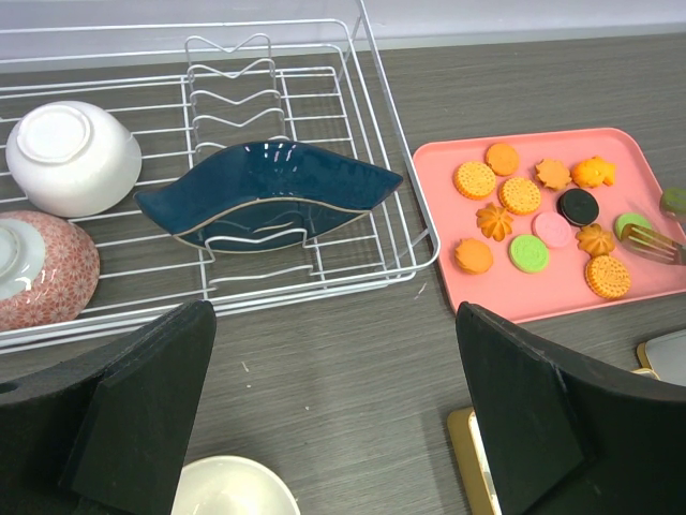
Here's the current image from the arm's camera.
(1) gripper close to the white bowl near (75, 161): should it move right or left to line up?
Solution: left
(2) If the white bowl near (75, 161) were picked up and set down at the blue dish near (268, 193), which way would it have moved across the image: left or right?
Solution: right
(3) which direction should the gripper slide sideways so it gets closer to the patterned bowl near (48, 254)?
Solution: left
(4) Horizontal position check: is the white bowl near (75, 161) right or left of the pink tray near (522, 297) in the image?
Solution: left
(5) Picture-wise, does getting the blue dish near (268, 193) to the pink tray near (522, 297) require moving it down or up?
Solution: down
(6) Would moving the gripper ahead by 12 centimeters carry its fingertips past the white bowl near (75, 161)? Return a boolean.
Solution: False
